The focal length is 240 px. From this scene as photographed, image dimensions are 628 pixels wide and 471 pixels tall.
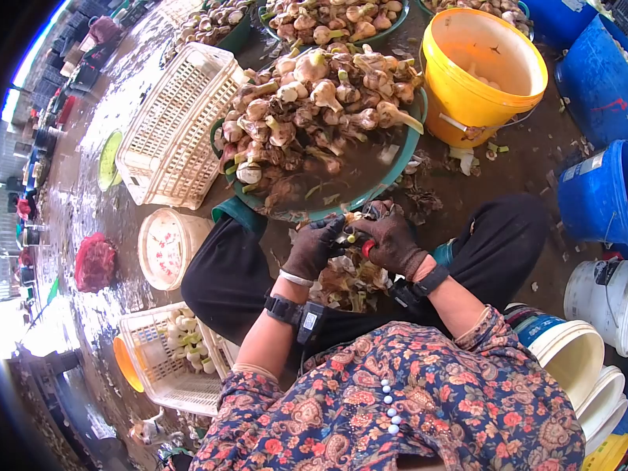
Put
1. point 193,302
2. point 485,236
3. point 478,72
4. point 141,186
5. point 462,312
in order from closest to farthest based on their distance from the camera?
1. point 462,312
2. point 485,236
3. point 193,302
4. point 478,72
5. point 141,186

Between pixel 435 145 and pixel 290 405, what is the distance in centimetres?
77.0

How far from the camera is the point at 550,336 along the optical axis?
302 millimetres

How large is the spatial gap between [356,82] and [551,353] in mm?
725

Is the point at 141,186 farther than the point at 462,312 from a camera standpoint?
Yes

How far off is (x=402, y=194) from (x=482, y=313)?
1.538ft

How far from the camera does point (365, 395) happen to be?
0.628ft

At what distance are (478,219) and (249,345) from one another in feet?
1.507

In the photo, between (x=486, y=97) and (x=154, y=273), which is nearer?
(x=486, y=97)

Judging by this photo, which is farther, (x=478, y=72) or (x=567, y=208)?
(x=478, y=72)

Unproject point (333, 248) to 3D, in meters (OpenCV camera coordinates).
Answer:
(0.034, 0.023, 0.424)

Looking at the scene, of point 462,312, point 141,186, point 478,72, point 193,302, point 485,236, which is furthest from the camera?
point 141,186

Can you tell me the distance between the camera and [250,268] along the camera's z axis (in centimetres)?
49.5

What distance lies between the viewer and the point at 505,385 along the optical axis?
0.459 feet

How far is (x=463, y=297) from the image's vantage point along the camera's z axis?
313mm

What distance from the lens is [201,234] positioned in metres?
0.702

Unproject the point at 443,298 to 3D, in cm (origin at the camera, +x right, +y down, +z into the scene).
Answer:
(19.7, 9.9, 32.5)

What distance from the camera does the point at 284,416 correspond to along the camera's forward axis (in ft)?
0.582

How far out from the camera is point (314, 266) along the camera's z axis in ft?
1.261

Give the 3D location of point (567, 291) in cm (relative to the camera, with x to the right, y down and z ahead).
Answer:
(88.1, 20.3, 47.7)

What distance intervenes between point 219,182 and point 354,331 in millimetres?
726

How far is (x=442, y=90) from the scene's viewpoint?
0.416m

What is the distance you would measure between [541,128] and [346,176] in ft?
2.546
